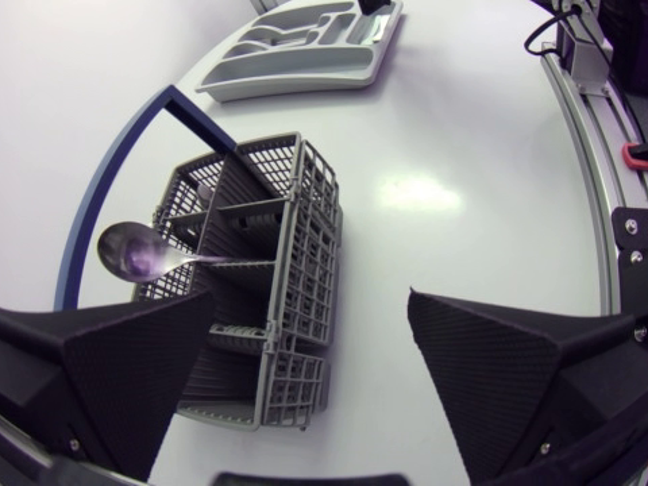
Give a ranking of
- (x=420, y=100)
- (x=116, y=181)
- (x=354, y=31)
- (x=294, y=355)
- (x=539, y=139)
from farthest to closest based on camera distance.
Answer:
1. (x=116, y=181)
2. (x=354, y=31)
3. (x=420, y=100)
4. (x=539, y=139)
5. (x=294, y=355)

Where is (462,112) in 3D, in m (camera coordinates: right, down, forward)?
(0.174, -0.157, 0.327)

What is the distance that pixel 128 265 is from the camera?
170 millimetres

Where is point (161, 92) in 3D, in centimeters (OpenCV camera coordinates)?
(-11.6, -10.6, 17.7)

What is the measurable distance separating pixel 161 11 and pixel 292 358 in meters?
1.01

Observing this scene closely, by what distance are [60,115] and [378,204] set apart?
0.71m

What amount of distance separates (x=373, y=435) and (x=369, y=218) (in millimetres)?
213

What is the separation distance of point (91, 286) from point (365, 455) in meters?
0.56

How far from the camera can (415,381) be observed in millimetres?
234

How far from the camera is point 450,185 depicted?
0.30 m

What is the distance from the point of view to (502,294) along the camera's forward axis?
0.769ft

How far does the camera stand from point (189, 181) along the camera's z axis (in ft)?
0.96

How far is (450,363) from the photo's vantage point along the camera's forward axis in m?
0.08

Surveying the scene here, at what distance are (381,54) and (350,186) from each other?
0.22m

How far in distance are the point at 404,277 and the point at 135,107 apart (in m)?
0.79

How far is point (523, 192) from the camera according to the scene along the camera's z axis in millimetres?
261

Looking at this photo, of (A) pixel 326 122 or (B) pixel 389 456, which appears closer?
(B) pixel 389 456

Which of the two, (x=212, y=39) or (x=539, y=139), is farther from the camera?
(x=212, y=39)

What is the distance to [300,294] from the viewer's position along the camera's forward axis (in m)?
0.21

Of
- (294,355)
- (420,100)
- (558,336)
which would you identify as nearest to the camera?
(558,336)

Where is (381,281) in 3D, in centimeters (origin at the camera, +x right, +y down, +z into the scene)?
(5.4, 3.7, 28.4)

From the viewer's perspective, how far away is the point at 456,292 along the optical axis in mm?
252

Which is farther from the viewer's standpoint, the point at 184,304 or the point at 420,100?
the point at 420,100
